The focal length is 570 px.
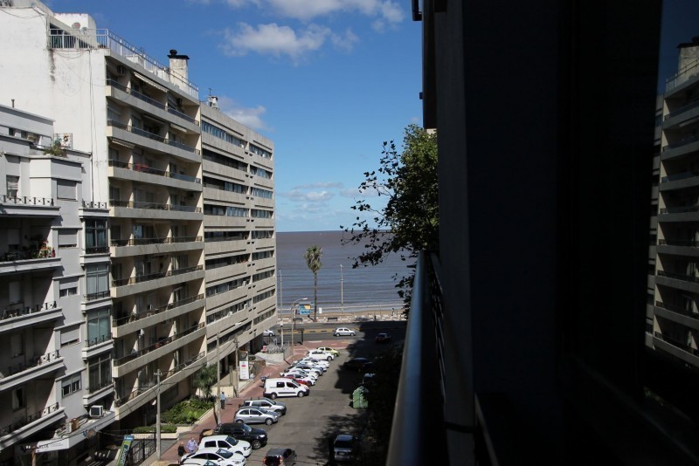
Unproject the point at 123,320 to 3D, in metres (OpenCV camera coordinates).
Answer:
(-10.58, 4.11, 26.77)

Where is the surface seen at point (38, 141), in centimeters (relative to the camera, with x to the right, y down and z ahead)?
(-1206, -355, 2219)

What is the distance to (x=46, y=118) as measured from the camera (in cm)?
2345

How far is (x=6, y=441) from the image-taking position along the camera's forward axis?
63.2ft

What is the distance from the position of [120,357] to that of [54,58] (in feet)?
45.3

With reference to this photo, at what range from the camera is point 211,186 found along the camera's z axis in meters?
37.8

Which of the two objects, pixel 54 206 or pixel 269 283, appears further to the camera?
pixel 269 283

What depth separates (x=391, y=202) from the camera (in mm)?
17188

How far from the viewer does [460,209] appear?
5.63ft

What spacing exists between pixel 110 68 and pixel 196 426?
18677 millimetres

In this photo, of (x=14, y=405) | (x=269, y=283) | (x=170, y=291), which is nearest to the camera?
(x=14, y=405)

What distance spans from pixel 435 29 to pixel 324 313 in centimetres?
7334

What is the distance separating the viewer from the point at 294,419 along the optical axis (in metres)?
32.2

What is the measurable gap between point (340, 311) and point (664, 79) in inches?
3075

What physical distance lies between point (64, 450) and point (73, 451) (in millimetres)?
800

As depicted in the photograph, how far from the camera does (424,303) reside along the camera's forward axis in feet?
8.66

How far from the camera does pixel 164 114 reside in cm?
3073

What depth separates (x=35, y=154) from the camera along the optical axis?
21.3 m

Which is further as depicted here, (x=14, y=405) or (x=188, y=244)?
(x=188, y=244)

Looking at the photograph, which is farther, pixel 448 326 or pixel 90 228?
pixel 90 228

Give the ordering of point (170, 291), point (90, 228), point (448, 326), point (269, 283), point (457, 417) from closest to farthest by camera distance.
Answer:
point (457, 417) → point (448, 326) → point (90, 228) → point (170, 291) → point (269, 283)

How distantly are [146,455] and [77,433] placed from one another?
4.41 m

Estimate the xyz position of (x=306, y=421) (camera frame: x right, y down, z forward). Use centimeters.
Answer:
(-239, 1047, 3162)
